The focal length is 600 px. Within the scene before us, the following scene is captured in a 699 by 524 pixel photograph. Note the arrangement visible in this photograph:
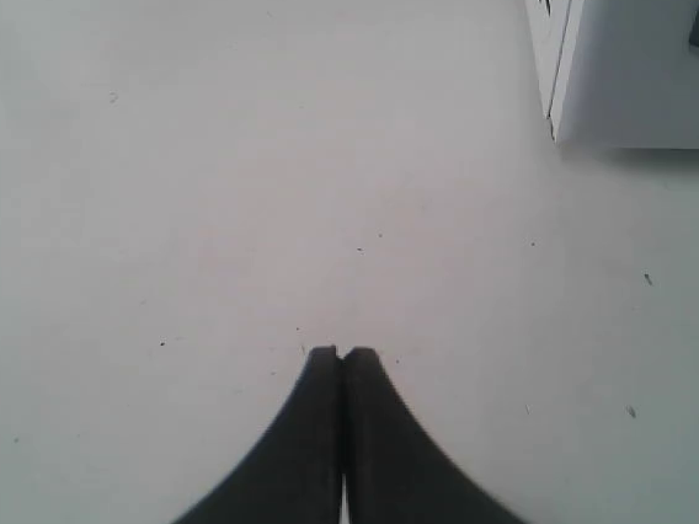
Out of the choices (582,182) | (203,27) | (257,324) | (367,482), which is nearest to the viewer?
(367,482)

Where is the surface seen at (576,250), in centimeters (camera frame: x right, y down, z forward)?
(12.0, -0.6, 32.7)

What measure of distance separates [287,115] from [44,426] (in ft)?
0.879

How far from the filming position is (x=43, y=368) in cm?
30.3

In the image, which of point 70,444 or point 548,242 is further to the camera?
point 548,242

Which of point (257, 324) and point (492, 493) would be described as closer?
point (492, 493)

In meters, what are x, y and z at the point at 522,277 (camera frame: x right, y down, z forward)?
(0.089, 0.008, 0.317)

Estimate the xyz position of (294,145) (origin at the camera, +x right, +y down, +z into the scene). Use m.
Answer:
(-0.038, -0.082, 0.420)

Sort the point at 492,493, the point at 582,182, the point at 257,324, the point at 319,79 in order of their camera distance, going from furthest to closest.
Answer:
the point at 319,79
the point at 582,182
the point at 257,324
the point at 492,493

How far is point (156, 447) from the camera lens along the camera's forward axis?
0.878ft

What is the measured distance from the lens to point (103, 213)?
0.386 metres

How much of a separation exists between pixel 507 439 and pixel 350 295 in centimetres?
10.5

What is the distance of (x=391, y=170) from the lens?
390 mm

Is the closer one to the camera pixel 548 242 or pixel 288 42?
pixel 548 242

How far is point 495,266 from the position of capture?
32.4 centimetres

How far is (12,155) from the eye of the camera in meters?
0.445

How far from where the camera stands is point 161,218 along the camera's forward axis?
0.378m

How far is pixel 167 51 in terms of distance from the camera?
1.795 ft

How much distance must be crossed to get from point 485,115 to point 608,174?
97mm

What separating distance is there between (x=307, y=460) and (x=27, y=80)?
0.563 meters

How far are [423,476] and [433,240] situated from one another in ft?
0.891

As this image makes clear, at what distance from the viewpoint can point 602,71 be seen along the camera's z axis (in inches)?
11.68

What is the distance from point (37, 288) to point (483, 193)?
0.264 m
